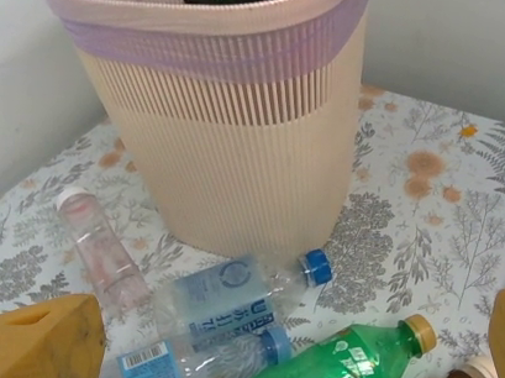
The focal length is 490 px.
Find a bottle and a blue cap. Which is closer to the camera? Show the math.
Bottle: pixel (342, 376), depth ≈ 35.7 cm
Blue cap: pixel (320, 271), depth ≈ 45.1 cm
Comparison: 35.7 < 45.1
Closer: bottle
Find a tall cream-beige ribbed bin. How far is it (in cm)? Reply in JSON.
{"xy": [230, 100], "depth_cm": 34.5}
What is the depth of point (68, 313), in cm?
8.2
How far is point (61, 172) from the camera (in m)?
0.644
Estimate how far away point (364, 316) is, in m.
0.452
